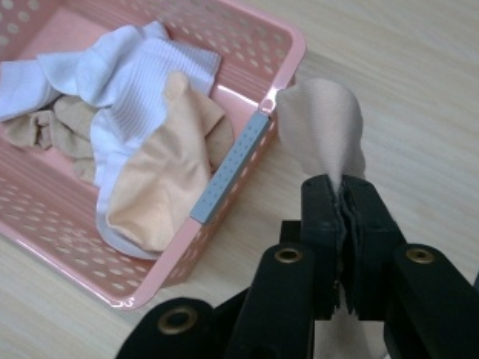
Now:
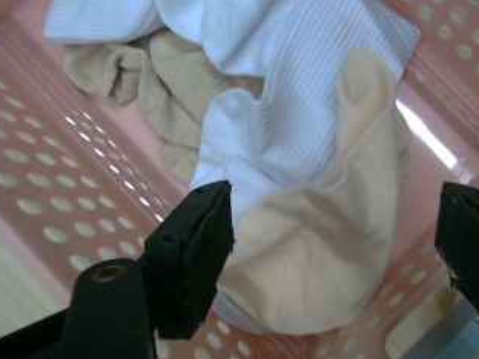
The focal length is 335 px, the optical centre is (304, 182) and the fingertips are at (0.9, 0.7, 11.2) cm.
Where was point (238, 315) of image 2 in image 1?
[134, 249]
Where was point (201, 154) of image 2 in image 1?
[96, 159]
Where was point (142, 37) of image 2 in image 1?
[48, 104]
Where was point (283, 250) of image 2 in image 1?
[155, 200]
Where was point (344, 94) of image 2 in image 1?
[166, 97]
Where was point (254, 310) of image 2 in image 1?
[141, 241]
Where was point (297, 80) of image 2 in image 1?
[141, 98]
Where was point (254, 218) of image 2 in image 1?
[123, 177]
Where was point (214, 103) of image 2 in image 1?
[93, 124]
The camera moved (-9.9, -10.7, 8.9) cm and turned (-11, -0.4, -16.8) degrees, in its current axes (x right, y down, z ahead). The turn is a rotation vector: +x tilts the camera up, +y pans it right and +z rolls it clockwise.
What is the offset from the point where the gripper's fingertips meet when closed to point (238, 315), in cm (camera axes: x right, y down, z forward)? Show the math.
Same point in image 1: (134, 249)
Lens distortion: small
With the camera's turn undone = (134, 249) rotated by (11, 0.4, 16.8) degrees = (135, 134)
Shift in y = 134 - 315 = -181 px
Pixels from centre = 134 - 182 = -48 px
Depth = (focal length × move down - pixels from centre × move ahead) / shift = (335 × (-10.7) - (-48) × 8.9) / (-181) = (-3584.5 - (-427.2)) / (-181) = -3157.3 / (-181) = 17.4 cm
Right of the camera = (x - centre x) × depth / focal length = (238 - 304) × 17.4 / 335 = -3.4 cm
Down from the camera = (y - centre y) × depth / focal length = (315 - 182) × 17.4 / 335 = 6.9 cm
Offset = (right, down, depth) - fingertips = (-3.4, 6.9, 17.4) - (0.9, 0.7, 11.2) = (-4.3, 6.2, 6.2) cm
Would the fingertips close on that exact spot? no
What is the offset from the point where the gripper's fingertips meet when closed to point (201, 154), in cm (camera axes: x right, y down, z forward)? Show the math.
Same point in image 1: (96, 159)
Lens distortion: small
With the camera's turn undone = (96, 159) rotated by (11, 0.4, 16.8) degrees = (115, 31)
Shift in y = 31 - 154 = -123 px
Pixels from centre = 31 - 182 = -151 px
Depth = (focal length × move down - pixels from centre × move ahead) / shift = (335 × (-10.7) - (-151) × 8.9) / (-123) = (-3584.5 - (-1343.9)) / (-123) = -2240.6 / (-123) = 18.2 cm
Right of the camera = (x - centre x) × depth / focal length = (201 - 304) × 18.2 / 335 = -5.6 cm
Down from the camera = (y - centre y) × depth / focal length = (154 - 182) × 18.2 / 335 = -1.5 cm
Offset = (right, down, depth) - fingertips = (-5.6, -1.5, 18.2) - (0.9, 0.7, 11.2) = (-6.5, -2.2, 7.0) cm
Would the fingertips close on that exact spot? no
